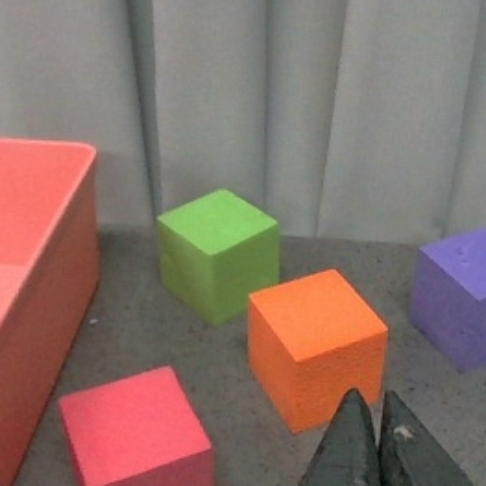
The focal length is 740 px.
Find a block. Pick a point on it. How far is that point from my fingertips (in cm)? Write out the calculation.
Where the fingertips would meet: pixel (367, 418), depth ≈ 10.2 cm
Block: pixel (316, 337), depth ≈ 40.8 cm
Ahead = object depth - fingertip depth = 40.8 - 10.2 = 30.6 cm
Right of the fingertips ≈ 0.3 cm
Down from the fingertips ≈ 1.1 cm
Total distance = √(ahead² + right² + down²) = √(30.6² + 0.3² + 1.1²) = 30.6 cm
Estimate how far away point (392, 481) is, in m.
0.082
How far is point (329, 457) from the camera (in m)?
0.083
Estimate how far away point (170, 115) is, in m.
0.524
